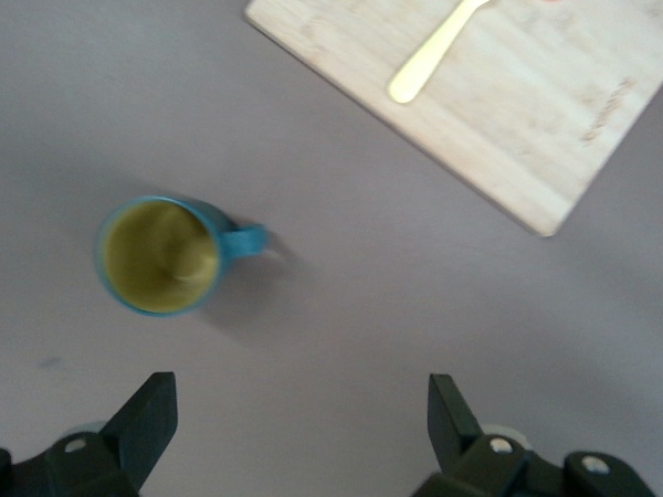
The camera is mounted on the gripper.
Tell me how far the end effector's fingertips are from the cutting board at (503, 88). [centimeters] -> 32.1 cm
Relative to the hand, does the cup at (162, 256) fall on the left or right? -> left
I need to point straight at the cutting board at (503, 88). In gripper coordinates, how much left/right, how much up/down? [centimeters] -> 16.0 cm right; 17.1 cm up
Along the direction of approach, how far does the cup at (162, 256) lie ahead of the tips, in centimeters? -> 21.5 cm
